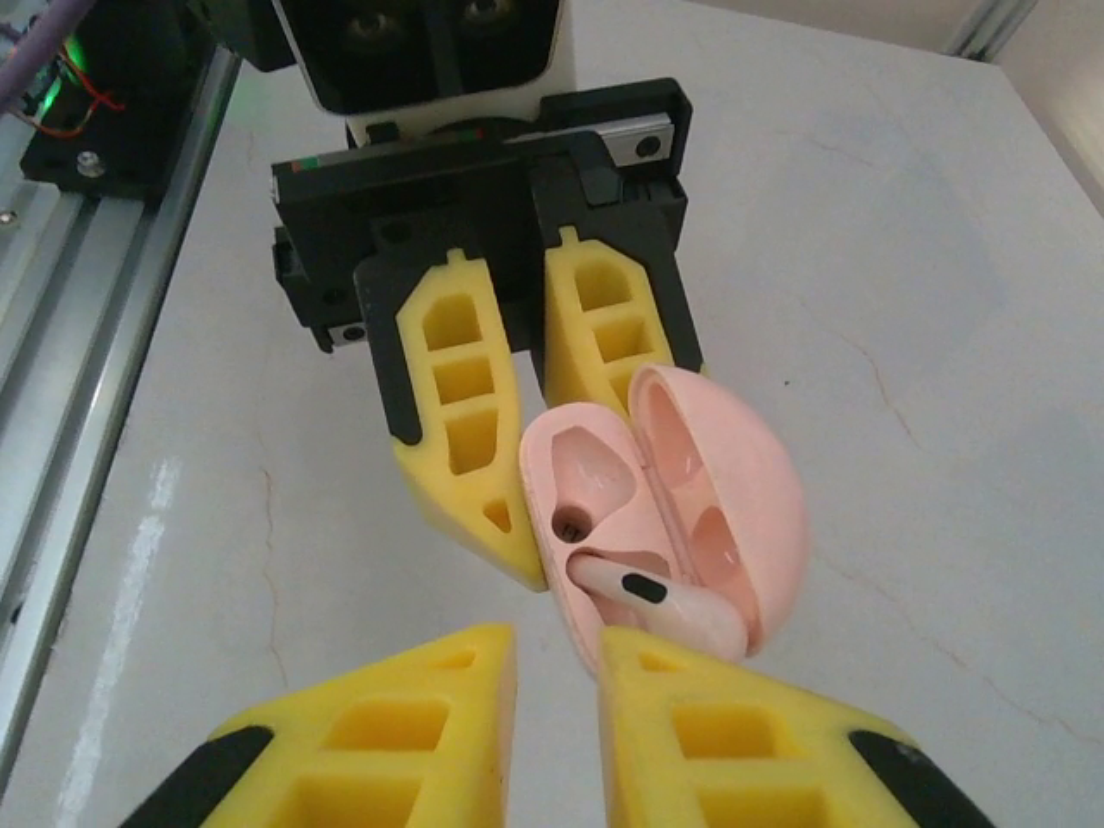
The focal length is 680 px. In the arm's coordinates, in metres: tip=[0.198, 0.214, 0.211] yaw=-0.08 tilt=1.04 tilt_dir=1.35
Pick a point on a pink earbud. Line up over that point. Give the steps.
Pink earbud: at (692, 616)
Where the gripper would land: (433, 769)
Gap right in the picture ≈ 0.017 m
Gap up in the picture ≈ 0.004 m
Picture right, in the arm's axes = (cos(yaw), sin(yaw)) = (cos(-0.08), sin(-0.08)) = (0.997, -0.080)
Picture up, in the arm's axes = (-sin(yaw), cos(yaw)) = (0.080, 0.997)
Move = gap right × picture right + gap up × picture up = 0.017 × (0.997, -0.080) + 0.004 × (0.080, 0.997) = (0.017, 0.003) m
Goal = tip + move = (0.198, 0.214) + (0.017, 0.003) = (0.215, 0.217) m
Distance to move = √(0.017² + 0.003²) = 0.017 m
Lined up before the move (within 0.02 m)? 0.017 < 0.02, so yes
